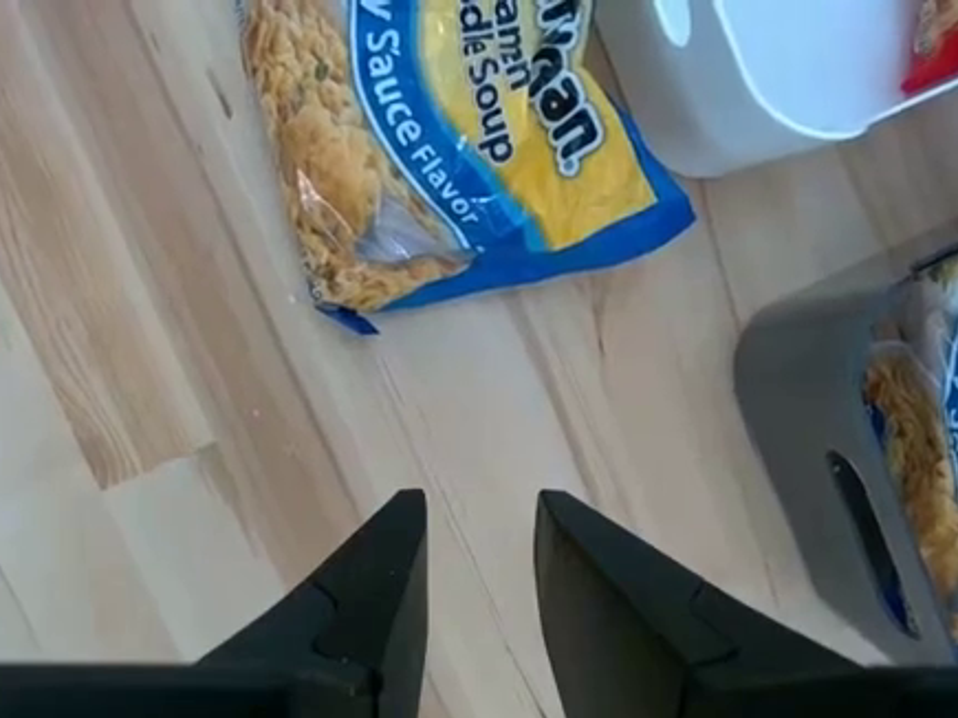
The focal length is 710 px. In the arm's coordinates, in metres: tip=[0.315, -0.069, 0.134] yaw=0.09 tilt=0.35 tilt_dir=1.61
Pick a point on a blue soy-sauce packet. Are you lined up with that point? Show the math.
Blue soy-sauce packet: pixel (441, 133)
Where the gripper would land: (440, 449)
Gap right in the picture ≈ -0.003 m
Gap up in the picture ≈ 0.090 m
Picture right, in the arm's axes = (cos(yaw), sin(yaw)) = (cos(0.09), sin(0.09)) = (0.996, 0.090)
Picture up, in the arm's axes = (-sin(yaw), cos(yaw)) = (-0.090, 0.996)
Move = gap right × picture right + gap up × picture up = -0.003 × (0.996, 0.090) + 0.090 × (-0.090, 0.996) = (-0.011, 0.089) m
Target = tip + move = (0.315, -0.069) + (-0.011, 0.089) = (0.304, 0.020) m
Length of the move = √((-0.011)² + 0.089²) = 0.090 m
Lined up (within 0.02 m)? 0.090 ≥ 0.02, so no
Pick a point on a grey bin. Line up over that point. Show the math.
Grey bin: pixel (826, 476)
Where the gripper would land: (440, 449)
Gap right in the picture ≈ 0.112 m
Gap up in the picture ≈ -0.005 m
Picture right, in the arm's axes = (cos(yaw), sin(yaw)) = (cos(0.09), sin(0.09)) = (0.996, 0.090)
Picture up, in the arm's axes = (-sin(yaw), cos(yaw)) = (-0.090, 0.996)
Move = gap right × picture right + gap up × picture up = 0.112 × (0.996, 0.090) + (-0.005) × (-0.090, 0.996) = (0.112, 0.005) m
Target = tip + move = (0.315, -0.069) + (0.112, 0.005) = (0.427, -0.064) m
Length of the move = √(0.112² + 0.005²) = 0.112 m
Lined up before the move (within 0.02 m)? 0.112 ≥ 0.02, so no
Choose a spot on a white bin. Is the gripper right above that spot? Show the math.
White bin: pixel (804, 80)
Where the gripper would land: (440, 449)
Gap right in the picture ≈ 0.125 m
Gap up in the picture ≈ 0.128 m
Picture right, in the arm's axes = (cos(yaw), sin(yaw)) = (cos(0.09), sin(0.09)) = (0.996, 0.090)
Picture up, in the arm's axes = (-sin(yaw), cos(yaw)) = (-0.090, 0.996)
Move = gap right × picture right + gap up × picture up = 0.125 × (0.996, 0.090) + 0.128 × (-0.090, 0.996) = (0.113, 0.139) m
Target = tip + move = (0.315, -0.069) + (0.113, 0.139) = (0.428, 0.070) m
Length of the move = √(0.113² + 0.139²) = 0.179 m
Lined up (within 0.02 m)? 0.179 ≥ 0.02, so no
